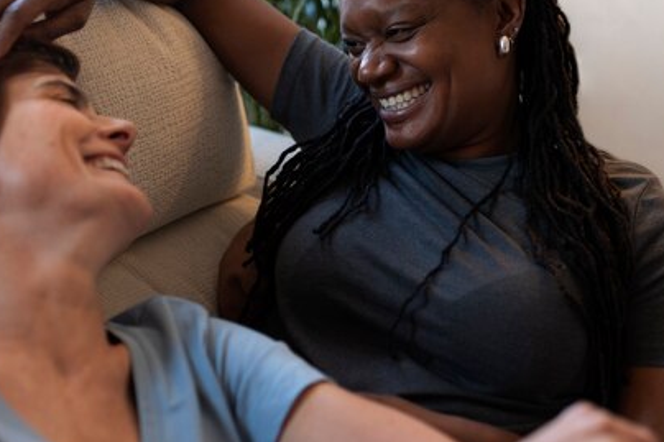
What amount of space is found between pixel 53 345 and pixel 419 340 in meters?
0.46

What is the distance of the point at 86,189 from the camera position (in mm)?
1135

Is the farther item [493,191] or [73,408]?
[493,191]

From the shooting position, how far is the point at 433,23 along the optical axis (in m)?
1.48

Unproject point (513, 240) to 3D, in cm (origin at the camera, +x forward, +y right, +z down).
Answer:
(146, 19, 2)

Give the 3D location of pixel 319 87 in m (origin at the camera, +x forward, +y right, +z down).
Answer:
(1.66, -0.02, -0.16)

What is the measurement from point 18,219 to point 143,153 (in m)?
0.39

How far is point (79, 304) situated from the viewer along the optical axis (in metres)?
1.15

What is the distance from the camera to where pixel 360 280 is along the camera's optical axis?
1486mm

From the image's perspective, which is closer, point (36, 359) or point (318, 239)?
point (36, 359)

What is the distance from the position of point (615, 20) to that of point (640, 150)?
276mm

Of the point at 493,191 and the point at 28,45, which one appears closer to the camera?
the point at 28,45

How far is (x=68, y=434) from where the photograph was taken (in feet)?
3.58

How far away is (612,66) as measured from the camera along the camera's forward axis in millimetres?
2803

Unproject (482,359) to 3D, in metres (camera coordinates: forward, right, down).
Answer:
(1.42, 0.16, 0.14)

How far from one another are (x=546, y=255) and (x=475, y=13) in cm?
28

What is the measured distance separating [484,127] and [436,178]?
8 cm

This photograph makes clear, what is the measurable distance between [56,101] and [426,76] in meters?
0.46

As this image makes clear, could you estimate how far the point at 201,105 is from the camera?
5.24 ft

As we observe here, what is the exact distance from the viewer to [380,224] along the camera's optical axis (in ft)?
4.95

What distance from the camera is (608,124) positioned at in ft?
9.34
